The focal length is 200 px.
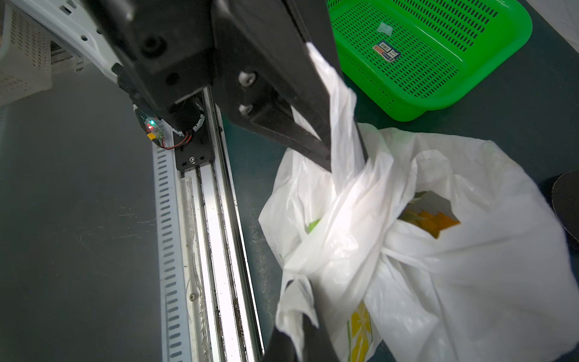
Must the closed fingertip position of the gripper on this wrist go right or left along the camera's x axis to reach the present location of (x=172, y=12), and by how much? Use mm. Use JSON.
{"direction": "left", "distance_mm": 43}

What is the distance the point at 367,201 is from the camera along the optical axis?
9.0 cm

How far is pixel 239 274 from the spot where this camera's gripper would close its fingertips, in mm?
270

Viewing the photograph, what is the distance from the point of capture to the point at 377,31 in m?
0.468

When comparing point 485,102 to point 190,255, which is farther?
point 485,102

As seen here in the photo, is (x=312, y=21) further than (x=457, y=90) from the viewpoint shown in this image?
No

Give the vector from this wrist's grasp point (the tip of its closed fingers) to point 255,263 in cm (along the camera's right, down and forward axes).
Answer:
(-6.8, 8.2, 23.9)

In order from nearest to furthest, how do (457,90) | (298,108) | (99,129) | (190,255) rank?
(298,108), (457,90), (190,255), (99,129)

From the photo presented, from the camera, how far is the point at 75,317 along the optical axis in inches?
12.97

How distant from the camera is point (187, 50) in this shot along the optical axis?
0.265ft

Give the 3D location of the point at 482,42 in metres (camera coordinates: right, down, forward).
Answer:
(0.352, -0.238, 0.383)

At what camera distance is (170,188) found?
1.277 feet

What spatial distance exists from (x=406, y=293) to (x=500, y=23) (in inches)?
19.78

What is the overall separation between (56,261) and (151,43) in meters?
0.511

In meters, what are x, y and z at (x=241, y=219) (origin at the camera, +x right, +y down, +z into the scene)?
(-0.098, 0.071, 0.360)

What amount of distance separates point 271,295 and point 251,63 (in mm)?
320

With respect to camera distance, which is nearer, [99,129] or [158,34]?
[158,34]

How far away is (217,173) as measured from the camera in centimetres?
38.9

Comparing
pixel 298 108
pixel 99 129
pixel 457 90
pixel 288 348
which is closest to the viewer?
pixel 288 348

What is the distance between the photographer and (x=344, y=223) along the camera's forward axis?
0.089 metres

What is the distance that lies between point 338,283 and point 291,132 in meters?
0.071

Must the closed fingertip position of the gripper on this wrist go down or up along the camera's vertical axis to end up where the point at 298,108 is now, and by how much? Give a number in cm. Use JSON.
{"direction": "up", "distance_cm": 7.7}

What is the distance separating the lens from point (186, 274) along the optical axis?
1.100ft

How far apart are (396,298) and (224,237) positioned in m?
0.316

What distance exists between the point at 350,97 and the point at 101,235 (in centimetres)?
49.7

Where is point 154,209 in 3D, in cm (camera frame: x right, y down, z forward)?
(-26.7, 5.7, 37.9)

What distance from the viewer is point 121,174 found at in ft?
1.346
